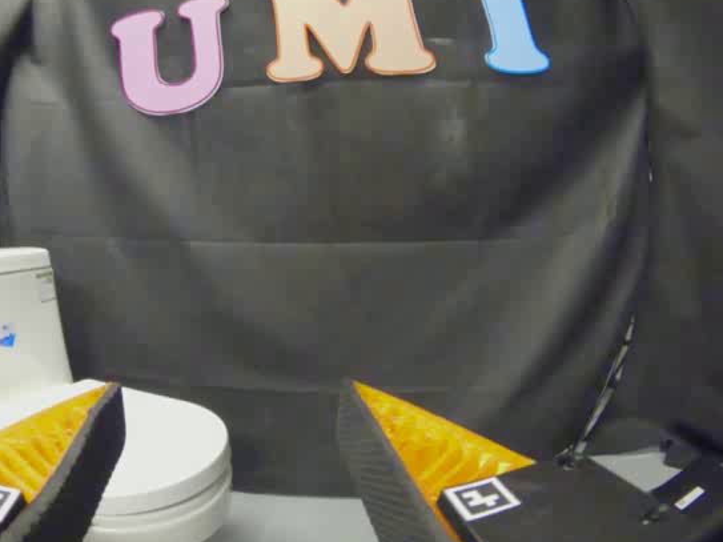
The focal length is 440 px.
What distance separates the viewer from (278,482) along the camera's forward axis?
99.0 cm

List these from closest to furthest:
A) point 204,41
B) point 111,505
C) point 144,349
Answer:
point 111,505 → point 204,41 → point 144,349

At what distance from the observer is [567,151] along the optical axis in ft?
2.776

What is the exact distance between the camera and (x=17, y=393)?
1.932ft

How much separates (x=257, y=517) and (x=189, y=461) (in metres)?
0.555

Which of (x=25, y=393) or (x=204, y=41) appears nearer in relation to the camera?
(x=25, y=393)

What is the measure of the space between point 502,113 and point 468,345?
21.74 inches

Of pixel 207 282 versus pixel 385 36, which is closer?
pixel 385 36

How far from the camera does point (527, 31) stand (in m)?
0.774

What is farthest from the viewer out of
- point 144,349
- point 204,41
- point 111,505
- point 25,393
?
point 144,349

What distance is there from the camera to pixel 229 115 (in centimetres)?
80.5

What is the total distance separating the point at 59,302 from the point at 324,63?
88.7 centimetres

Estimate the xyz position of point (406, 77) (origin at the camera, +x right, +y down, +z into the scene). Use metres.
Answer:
(0.110, -0.429, 0.791)

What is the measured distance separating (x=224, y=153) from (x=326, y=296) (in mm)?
398

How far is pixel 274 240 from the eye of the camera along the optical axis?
871mm

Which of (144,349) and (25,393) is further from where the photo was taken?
(144,349)

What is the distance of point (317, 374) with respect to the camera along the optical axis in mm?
931

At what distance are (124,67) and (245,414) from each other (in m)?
0.971

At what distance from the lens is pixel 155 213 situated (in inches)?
33.57

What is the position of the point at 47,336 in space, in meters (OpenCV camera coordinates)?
(-0.598, 0.169, 0.686)

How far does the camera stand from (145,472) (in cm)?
40.5

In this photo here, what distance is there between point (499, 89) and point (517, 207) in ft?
0.905

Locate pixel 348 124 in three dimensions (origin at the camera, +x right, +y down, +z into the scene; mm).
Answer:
(-16, -325, 813)
